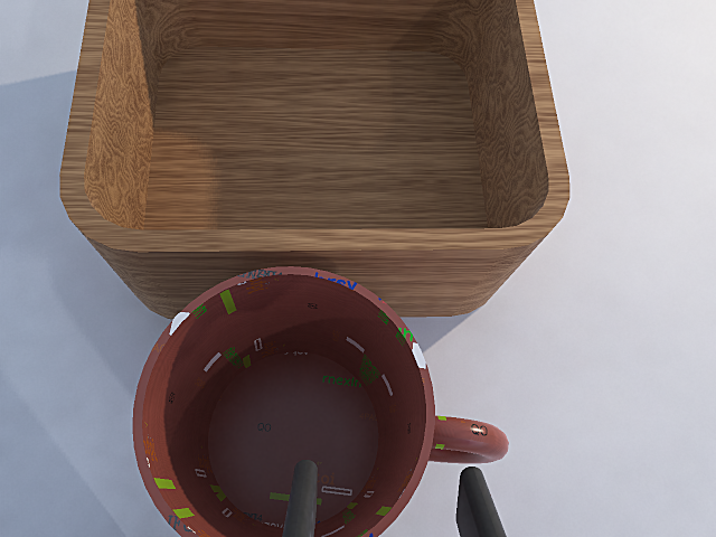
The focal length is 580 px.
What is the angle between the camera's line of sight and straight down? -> 22 degrees
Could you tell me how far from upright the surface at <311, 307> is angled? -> 1 degree
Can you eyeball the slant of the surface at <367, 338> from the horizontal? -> 88 degrees
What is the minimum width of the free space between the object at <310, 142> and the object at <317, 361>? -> 0.01 m
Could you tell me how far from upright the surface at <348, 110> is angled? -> 90 degrees
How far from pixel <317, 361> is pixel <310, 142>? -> 0.11 m
